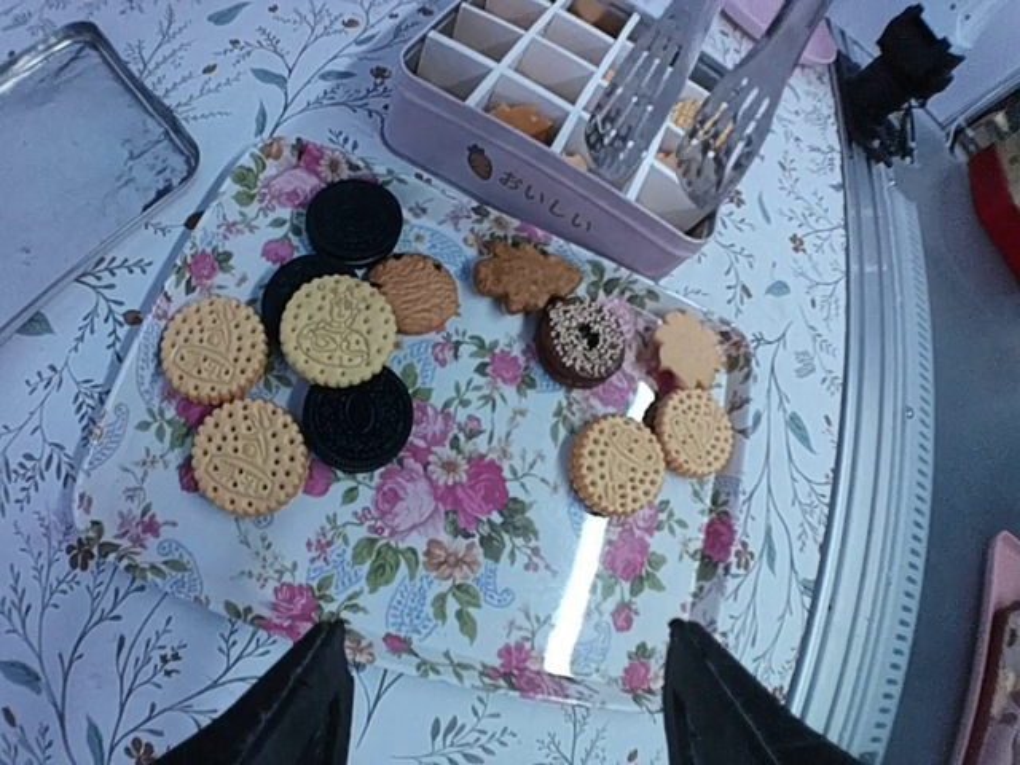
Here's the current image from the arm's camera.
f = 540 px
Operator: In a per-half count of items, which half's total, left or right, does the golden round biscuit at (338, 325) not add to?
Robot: right
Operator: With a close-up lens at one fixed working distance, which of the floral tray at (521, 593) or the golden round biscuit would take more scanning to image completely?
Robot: the floral tray
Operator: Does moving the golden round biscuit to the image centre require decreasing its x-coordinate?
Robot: no
